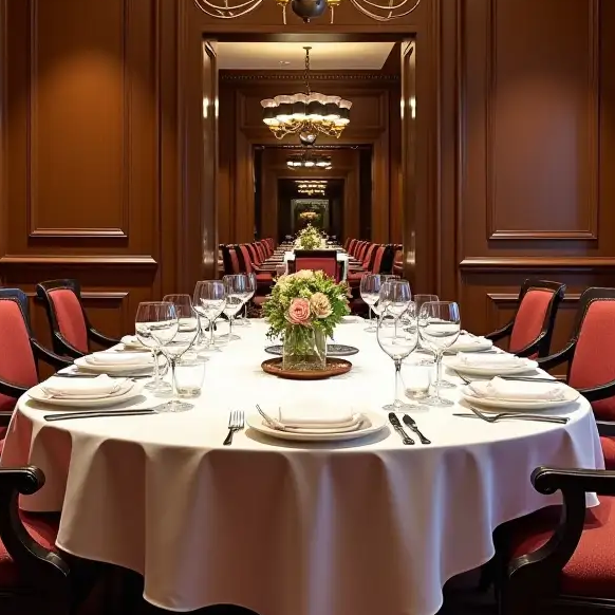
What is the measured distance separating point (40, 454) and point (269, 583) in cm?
58

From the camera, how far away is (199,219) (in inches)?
199

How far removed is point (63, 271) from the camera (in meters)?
5.06

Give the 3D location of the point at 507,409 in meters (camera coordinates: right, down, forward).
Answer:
(0.45, 0.23, 1.91)

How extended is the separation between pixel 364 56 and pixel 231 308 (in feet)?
25.6

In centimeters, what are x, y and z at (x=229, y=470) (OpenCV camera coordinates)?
(-15, 32, 166)

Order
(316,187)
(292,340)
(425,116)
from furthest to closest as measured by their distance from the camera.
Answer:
(316,187)
(425,116)
(292,340)

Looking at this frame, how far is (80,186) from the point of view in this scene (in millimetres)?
5042

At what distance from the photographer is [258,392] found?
6.95 feet

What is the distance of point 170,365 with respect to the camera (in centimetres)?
208

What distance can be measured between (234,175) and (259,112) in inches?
39.5

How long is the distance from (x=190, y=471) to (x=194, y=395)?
16.7 inches

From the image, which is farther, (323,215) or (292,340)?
(323,215)

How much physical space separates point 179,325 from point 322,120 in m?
8.68

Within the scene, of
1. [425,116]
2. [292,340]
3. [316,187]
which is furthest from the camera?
[316,187]

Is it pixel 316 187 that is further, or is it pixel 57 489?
pixel 316 187

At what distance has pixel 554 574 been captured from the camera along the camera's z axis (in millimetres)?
1733

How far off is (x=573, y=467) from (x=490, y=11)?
12.5ft

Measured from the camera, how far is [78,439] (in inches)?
70.0

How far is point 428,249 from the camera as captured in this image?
5.05 m

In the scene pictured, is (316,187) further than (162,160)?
Yes

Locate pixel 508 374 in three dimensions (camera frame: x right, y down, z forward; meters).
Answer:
(0.55, 0.18, 2.30)

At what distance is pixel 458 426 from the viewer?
71.0 inches
